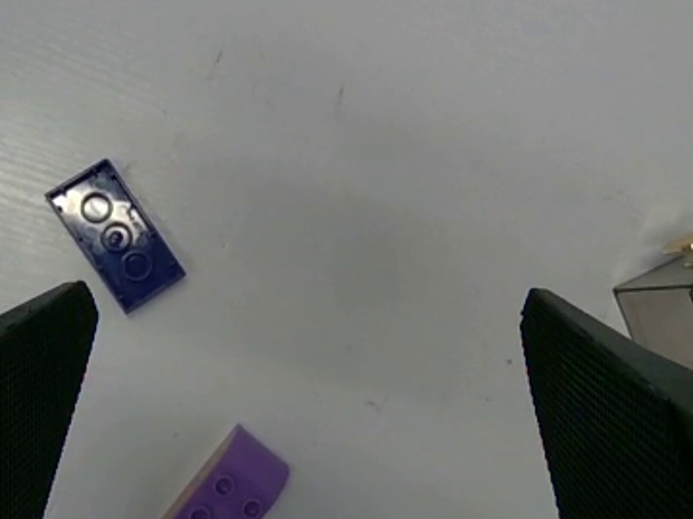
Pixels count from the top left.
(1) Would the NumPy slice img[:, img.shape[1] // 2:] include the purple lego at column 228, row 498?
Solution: No
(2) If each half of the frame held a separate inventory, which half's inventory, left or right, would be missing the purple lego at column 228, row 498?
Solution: Right
